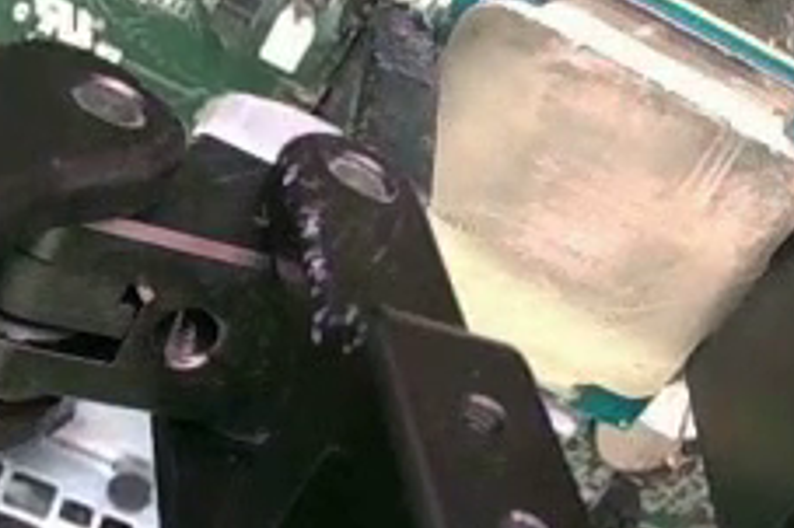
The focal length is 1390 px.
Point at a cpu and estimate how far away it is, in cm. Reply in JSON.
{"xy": [620, 162], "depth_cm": 14.3}
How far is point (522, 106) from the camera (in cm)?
14.0
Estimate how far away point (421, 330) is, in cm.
9.1
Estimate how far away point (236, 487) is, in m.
0.104
